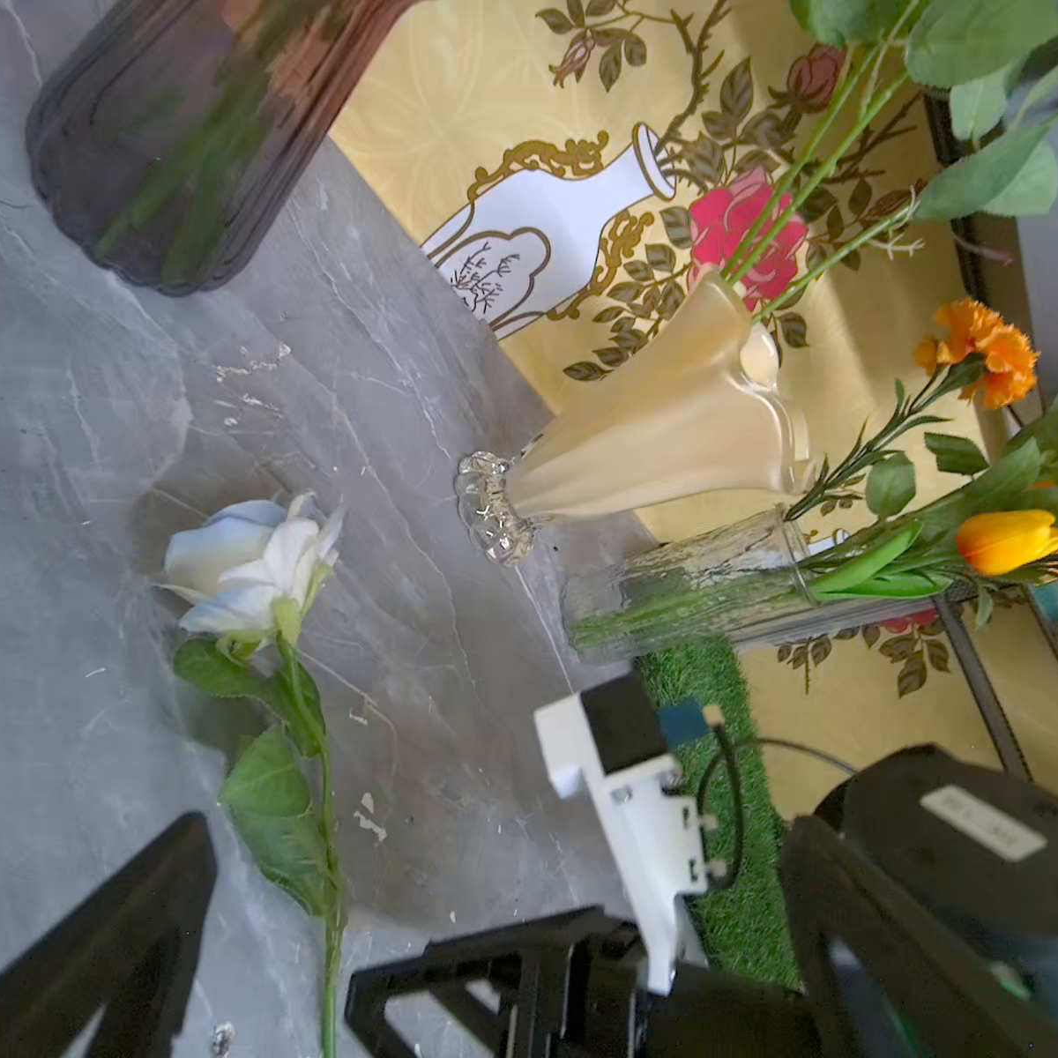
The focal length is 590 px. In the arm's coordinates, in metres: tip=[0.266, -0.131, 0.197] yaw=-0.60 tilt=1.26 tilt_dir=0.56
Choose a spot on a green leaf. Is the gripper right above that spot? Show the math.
Green leaf: pixel (970, 38)
Where the gripper would land: (39, 894)
Offset right in the picture ≈ 0.118 m
Offset up in the picture ≈ 0.275 m
Picture right, in the arm's axes = (cos(yaw), sin(yaw)) = (cos(-0.60), sin(-0.60)) = (0.825, -0.565)
Picture up, in the arm's axes = (-sin(yaw), cos(yaw)) = (0.565, 0.825)
Move = offset right * picture right + offset up * picture up = 0.118 * (0.825, -0.565) + 0.275 * (0.565, 0.825) = (0.253, 0.160) m
New position = tip + move = (0.266, -0.131) + (0.253, 0.160) = (0.519, 0.029) m
Length of the move = sqrt(0.253^2 + 0.160^2) = 0.299 m
Lined up (within 0.02 m)? 0.299 >= 0.02, so no
